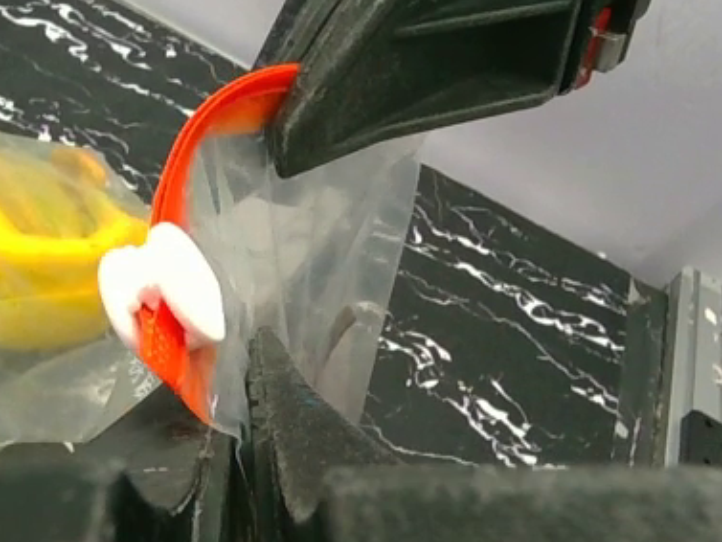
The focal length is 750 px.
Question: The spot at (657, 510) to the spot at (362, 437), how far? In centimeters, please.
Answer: 5.7 cm or so.

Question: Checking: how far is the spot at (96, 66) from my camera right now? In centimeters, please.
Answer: The depth is 63.3 cm.

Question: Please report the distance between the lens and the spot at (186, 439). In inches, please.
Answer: 3.3 in from the camera.

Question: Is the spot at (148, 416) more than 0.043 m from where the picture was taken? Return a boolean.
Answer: True

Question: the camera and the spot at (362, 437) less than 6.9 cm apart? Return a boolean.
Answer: False

